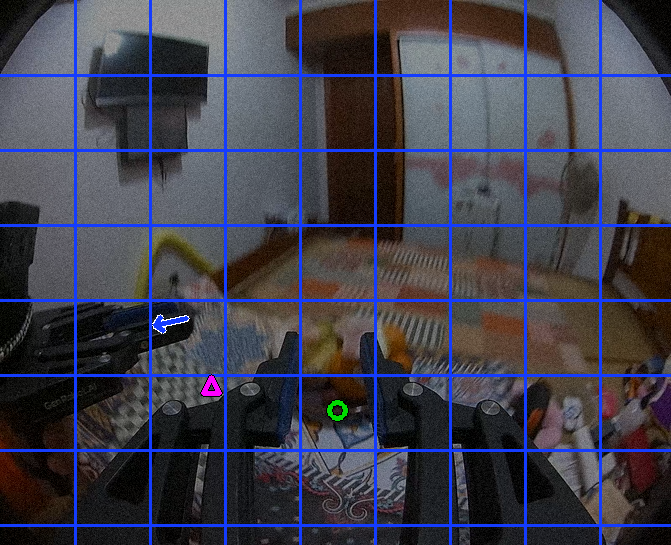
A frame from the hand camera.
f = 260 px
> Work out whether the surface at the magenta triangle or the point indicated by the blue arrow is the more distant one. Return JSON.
{"answer": "surface at the magenta triangle"}
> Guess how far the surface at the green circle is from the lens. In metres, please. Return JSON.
{"answer_m": 0.25}
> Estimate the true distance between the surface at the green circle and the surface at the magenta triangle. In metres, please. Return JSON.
{"answer_m": 0.18}
